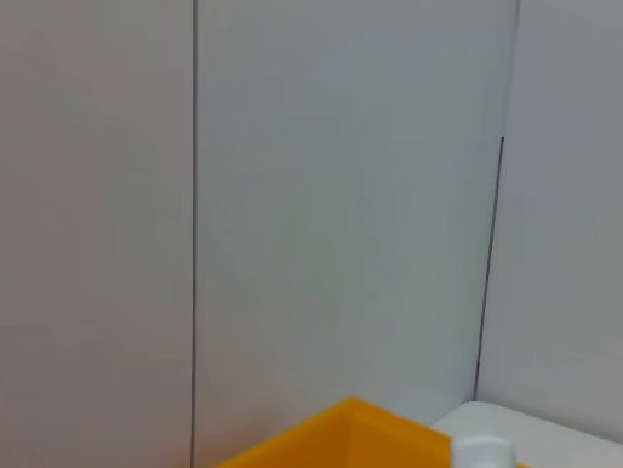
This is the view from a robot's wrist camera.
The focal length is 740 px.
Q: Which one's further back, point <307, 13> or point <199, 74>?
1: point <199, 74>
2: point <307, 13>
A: 2
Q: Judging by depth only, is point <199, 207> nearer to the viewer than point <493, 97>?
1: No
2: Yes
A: 2
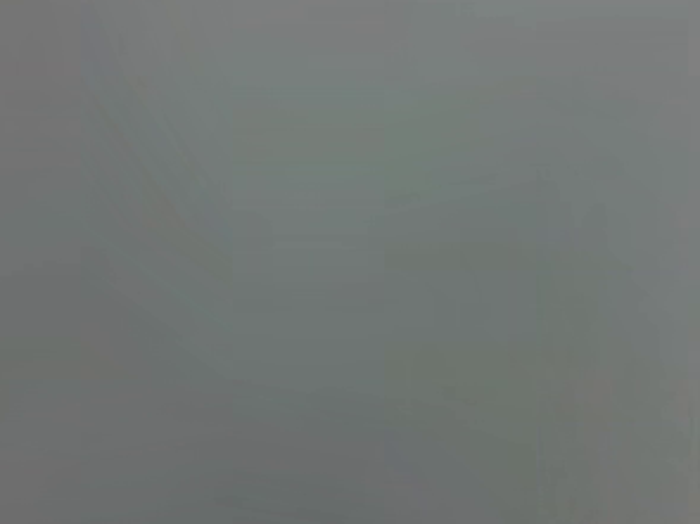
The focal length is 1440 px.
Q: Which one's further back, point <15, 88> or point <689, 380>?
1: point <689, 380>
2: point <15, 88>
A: 1
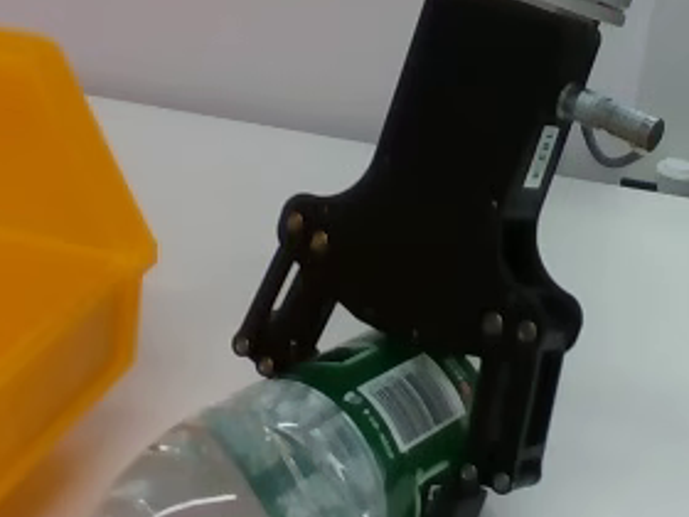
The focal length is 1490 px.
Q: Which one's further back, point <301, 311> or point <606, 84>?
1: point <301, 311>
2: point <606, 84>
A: 2
